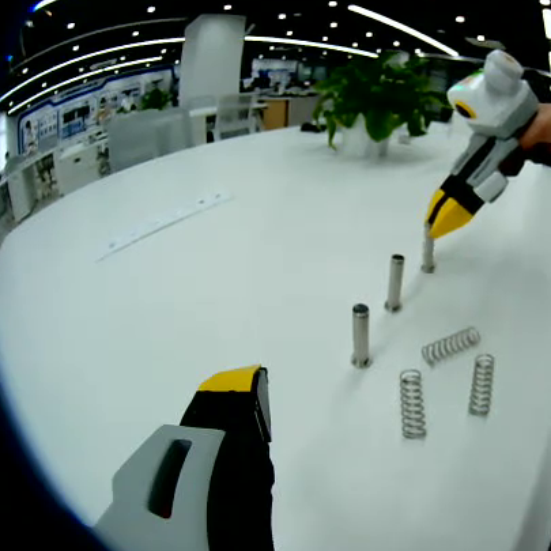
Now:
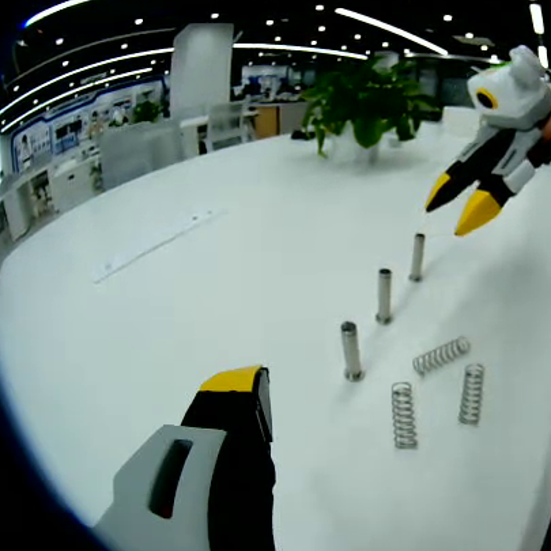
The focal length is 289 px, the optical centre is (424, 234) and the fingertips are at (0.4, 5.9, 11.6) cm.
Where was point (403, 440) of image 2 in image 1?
[411, 429]
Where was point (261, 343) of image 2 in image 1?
[266, 329]
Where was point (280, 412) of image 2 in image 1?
[281, 407]
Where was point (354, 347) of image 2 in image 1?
[364, 331]
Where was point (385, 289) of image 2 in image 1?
[397, 275]
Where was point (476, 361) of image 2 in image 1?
[486, 352]
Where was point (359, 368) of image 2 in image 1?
[367, 354]
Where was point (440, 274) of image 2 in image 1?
[450, 265]
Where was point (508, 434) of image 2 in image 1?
[513, 428]
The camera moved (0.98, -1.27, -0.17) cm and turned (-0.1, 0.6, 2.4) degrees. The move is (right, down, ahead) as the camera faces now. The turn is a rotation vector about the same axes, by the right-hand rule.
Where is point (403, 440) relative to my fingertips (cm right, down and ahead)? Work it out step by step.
Match in image 1: (411, 429)
Lens distortion: too large to triangulate
Estimated depth ≈ 16.9 cm
Right of the camera ≈ -1.4 cm
Down from the camera ≈ 14.7 cm
From the fingertips = (right, down, depth) - fingertips = (-1.4, 14.7, 16.9) - (0.4, 5.9, 11.6) = (-1.8, 8.8, 5.3) cm
If I closed now, would that point be between the fingertips? no
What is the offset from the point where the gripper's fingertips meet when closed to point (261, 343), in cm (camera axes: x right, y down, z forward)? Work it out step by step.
Match in image 1: (266, 329)
Lens distortion: too large to triangulate
Estimated depth ≈ 22.5 cm
Right of the camera ≈ -15.1 cm
Down from the camera ≈ 10.1 cm
From the fingertips = (right, down, depth) - fingertips = (-15.1, 10.1, 22.5) - (0.4, 5.9, 11.6) = (-15.5, 4.2, 10.9) cm
If I closed now, would that point be between the fingertips? no
